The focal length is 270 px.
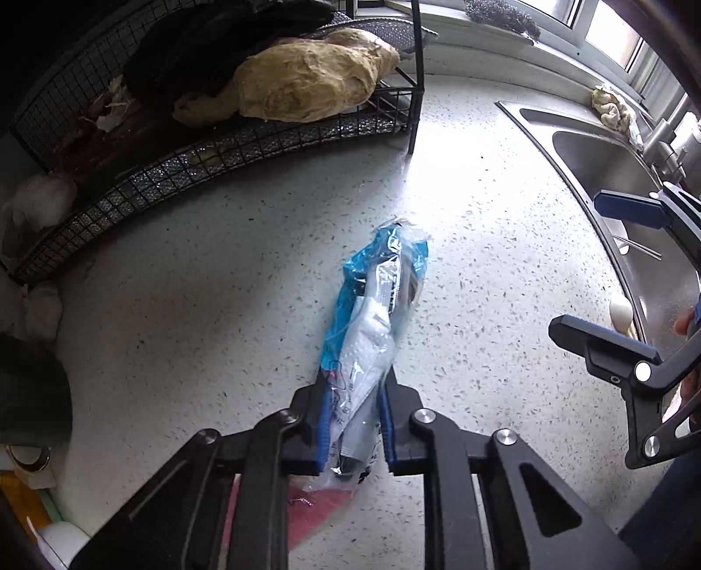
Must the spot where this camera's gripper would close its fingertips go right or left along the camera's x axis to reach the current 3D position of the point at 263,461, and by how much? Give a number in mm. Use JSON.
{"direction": "left", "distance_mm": 23}

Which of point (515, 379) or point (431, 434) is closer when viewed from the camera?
point (431, 434)

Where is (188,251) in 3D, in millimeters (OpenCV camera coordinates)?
(-115, -30, 162)

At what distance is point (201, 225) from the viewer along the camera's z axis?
0.168 meters

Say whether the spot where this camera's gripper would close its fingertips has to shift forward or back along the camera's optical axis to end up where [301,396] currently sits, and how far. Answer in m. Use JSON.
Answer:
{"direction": "back", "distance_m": 0.038}

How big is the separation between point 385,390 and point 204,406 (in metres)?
0.110

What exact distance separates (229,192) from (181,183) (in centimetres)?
4.6

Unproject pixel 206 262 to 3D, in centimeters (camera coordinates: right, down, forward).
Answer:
(-9.7, -2.1, 16.0)

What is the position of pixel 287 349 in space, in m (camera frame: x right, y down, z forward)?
(-0.035, 0.030, 0.139)

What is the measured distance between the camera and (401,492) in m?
0.108

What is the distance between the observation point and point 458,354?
0.130 meters

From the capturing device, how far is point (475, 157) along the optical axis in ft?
0.613

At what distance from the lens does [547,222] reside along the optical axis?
16.0 centimetres

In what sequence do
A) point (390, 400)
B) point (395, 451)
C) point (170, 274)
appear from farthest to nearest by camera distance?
point (170, 274) > point (390, 400) > point (395, 451)

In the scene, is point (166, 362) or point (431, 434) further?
point (166, 362)

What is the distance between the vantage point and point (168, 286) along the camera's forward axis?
0.155 meters

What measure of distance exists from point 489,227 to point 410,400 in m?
0.129

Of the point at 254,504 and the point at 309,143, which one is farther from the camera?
the point at 309,143

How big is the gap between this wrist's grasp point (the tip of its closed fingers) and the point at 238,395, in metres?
0.065

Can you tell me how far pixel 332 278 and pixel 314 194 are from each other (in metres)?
0.063

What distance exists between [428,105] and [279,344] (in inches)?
10.09

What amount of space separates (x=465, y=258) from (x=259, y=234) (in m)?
0.130

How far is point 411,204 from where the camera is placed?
16.7 centimetres

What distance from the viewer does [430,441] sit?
2.64 inches

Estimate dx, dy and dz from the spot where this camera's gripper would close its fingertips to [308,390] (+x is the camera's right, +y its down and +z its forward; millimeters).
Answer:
(-16, 1, -35)

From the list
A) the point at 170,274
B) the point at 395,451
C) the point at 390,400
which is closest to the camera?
the point at 395,451

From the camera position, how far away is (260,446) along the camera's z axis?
6.3 cm
